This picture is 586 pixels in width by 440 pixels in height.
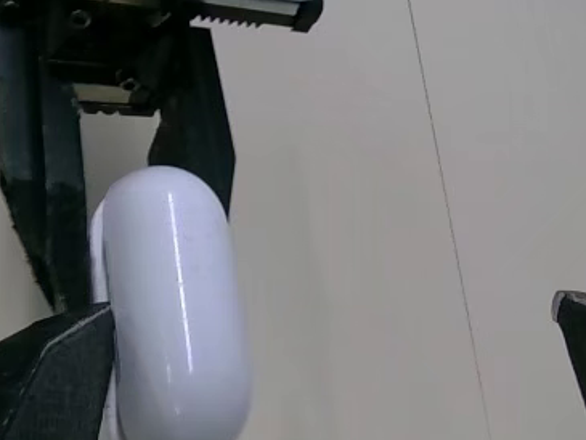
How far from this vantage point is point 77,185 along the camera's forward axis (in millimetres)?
127

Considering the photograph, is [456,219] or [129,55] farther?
[456,219]

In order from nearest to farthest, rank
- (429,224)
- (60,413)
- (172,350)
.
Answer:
(60,413) < (172,350) < (429,224)

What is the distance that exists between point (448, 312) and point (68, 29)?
246mm

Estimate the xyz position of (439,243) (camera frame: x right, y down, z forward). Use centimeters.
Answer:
(8.1, 1.3, 35.1)

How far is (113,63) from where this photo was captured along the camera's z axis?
0.510 ft

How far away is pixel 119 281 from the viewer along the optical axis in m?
0.104

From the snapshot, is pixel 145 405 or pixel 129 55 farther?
pixel 129 55

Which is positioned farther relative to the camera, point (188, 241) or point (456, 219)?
point (456, 219)

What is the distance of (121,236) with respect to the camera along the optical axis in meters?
0.109

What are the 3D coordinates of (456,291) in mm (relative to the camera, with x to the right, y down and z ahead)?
(89, 39, 340)

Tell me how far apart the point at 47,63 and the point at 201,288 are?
72mm

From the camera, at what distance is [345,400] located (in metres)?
0.274

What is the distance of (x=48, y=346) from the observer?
75 mm

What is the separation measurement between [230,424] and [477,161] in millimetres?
338

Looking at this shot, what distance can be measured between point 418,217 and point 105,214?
258 millimetres

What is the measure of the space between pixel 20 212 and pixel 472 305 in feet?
0.890

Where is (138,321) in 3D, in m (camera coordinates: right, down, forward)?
(-0.024, 0.016, 0.098)

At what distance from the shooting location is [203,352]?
9.7 centimetres

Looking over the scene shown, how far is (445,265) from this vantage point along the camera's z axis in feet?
1.133

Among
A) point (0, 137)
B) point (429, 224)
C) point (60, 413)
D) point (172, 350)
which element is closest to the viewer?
point (60, 413)

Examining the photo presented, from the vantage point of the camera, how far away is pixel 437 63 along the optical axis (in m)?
0.432
